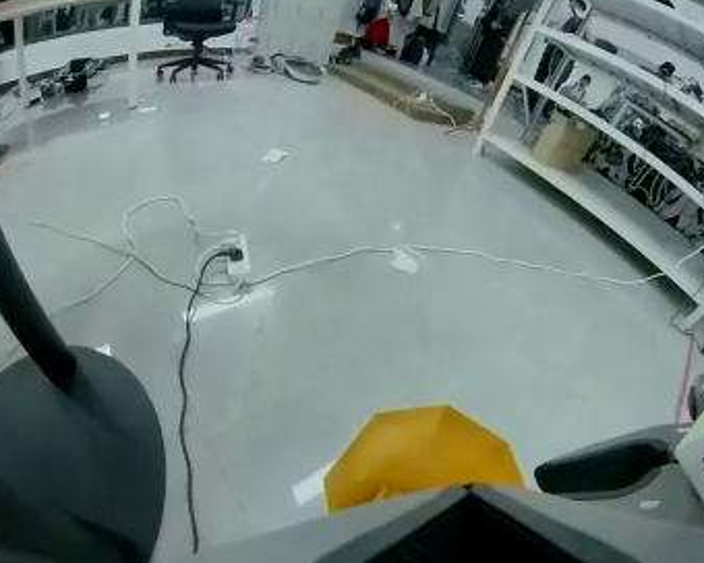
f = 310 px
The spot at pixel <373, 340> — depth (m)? 0.761 metres
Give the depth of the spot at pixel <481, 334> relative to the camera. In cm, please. 82.4 centimetres
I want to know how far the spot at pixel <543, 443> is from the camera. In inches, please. 22.7 inches
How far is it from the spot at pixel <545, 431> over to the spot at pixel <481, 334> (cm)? 32.7 centimetres
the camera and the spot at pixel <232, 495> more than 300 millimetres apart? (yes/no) yes
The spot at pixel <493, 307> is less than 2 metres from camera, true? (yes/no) yes
